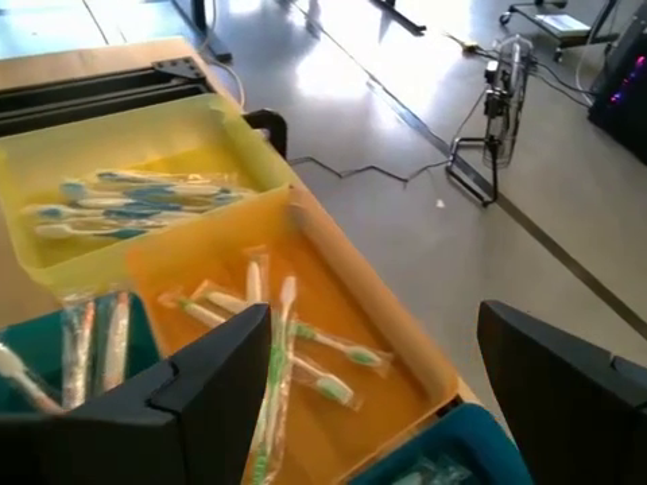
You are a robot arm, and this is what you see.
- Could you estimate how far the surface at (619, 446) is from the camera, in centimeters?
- 5.9 cm
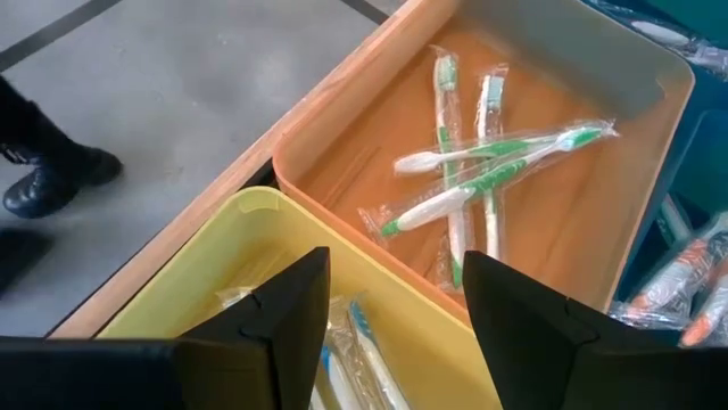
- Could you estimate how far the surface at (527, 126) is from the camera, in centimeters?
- 29.9 cm
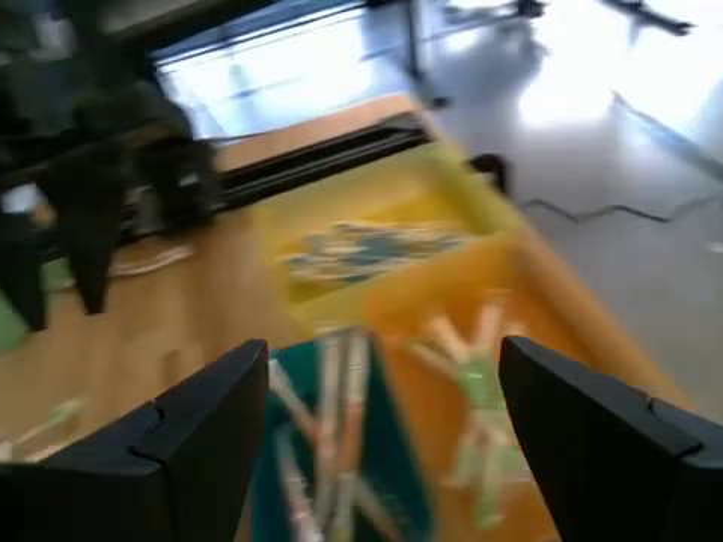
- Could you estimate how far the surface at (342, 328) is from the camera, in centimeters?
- 42.9 cm
